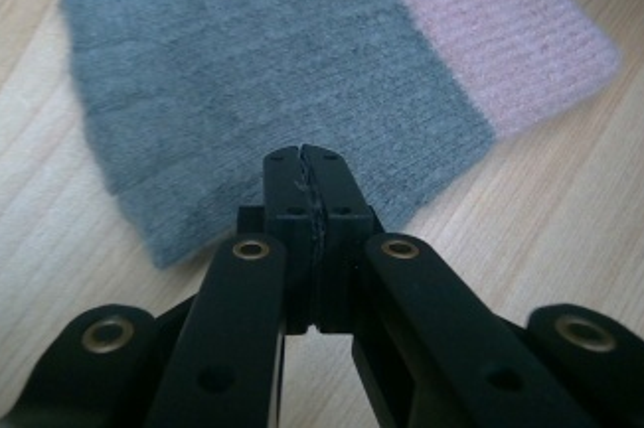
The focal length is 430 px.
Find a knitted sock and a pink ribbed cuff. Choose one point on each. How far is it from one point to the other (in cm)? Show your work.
Knitted sock: pixel (251, 54), depth ≈ 13.3 cm
Pink ribbed cuff: pixel (528, 54), depth ≈ 13.9 cm
Gap across the image ≈ 9.0 cm
Depth gap = 13.9 - 13.3 = 0.6 cm
Straight-line distance = √(gap across the image² + depth gap²) = √(9.0² + 0.6²) = 9.0 cm
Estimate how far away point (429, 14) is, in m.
0.139
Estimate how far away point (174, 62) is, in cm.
13.3
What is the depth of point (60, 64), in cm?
13.4
